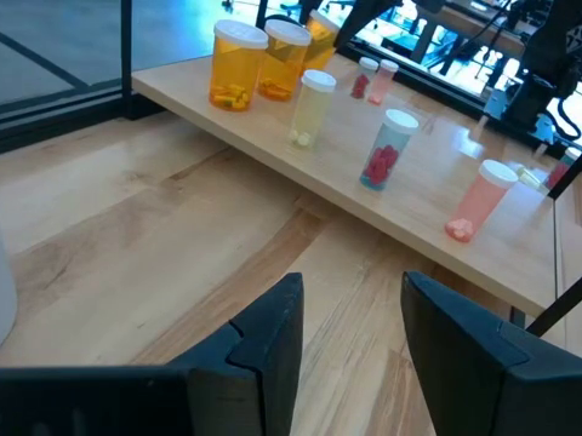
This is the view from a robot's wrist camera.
The spot at x=98, y=22 lies at roughly 278.3 cm from the camera.
The spot at x=58, y=27 sits 256.3 cm from the camera.
As for the spot at x=4, y=97 and the spot at x=498, y=286, the farther away is the spot at x=4, y=97.
From where the picture was taken, the spot at x=572, y=305 is about 24.3 cm away.
Of the spot at x=186, y=320 and the spot at x=511, y=385, the one in front from the camera's view is the spot at x=511, y=385.
Between the spot at x=58, y=27 and the spot at x=98, y=22, the distance is 29.8 cm.
